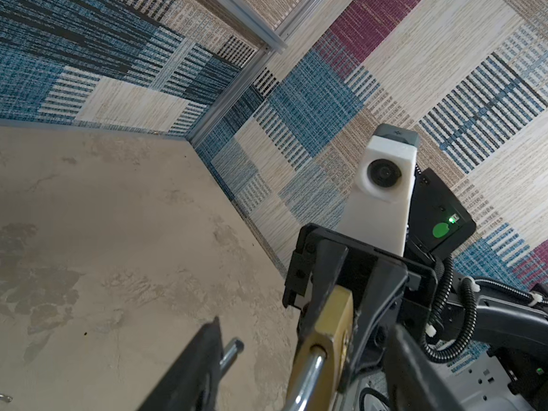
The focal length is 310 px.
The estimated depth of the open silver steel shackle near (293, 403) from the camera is 10.0 centimetres.
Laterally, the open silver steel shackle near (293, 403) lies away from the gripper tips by 0.3 centimetres left.
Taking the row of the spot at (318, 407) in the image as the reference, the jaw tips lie above it.
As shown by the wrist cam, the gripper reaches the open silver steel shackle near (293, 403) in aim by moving down.
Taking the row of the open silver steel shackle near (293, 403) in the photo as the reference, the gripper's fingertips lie above it.
